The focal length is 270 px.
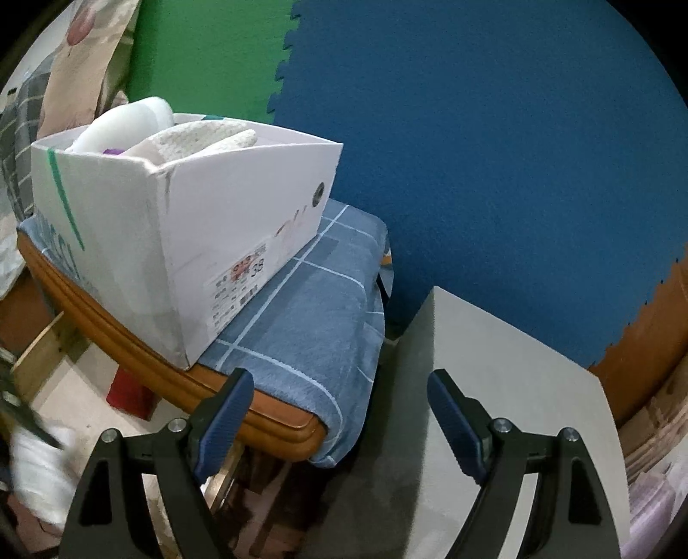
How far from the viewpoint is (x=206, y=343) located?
14.5cm

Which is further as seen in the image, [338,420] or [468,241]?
[468,241]

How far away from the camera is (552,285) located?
16.74 inches

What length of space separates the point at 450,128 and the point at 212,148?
1.316 feet

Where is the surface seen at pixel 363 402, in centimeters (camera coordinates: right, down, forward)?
(2.8, 12.9, 30.4)

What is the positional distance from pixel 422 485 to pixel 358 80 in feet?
1.85

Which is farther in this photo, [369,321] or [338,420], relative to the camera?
[369,321]

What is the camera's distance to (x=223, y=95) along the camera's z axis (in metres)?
0.43

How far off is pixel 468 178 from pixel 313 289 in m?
0.36

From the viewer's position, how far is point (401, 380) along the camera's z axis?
327 millimetres

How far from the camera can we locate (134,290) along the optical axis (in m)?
0.10

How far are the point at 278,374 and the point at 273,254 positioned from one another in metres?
0.10

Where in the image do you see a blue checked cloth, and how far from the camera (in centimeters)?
[300,318], 19.8 centimeters

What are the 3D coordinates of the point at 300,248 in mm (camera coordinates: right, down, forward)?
(-42, -51, 273)

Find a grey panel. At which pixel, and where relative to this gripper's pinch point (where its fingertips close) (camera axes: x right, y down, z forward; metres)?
(499,400), offset (0.173, 0.077, 0.106)

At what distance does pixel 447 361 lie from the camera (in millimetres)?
263

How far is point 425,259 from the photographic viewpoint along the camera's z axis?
19.79 inches

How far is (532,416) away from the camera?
0.23 m

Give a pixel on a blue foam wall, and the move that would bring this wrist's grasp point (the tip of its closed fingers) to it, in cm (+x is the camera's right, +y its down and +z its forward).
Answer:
(494,142), offset (26.5, -30.2, 21.2)

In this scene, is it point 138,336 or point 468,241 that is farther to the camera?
point 468,241
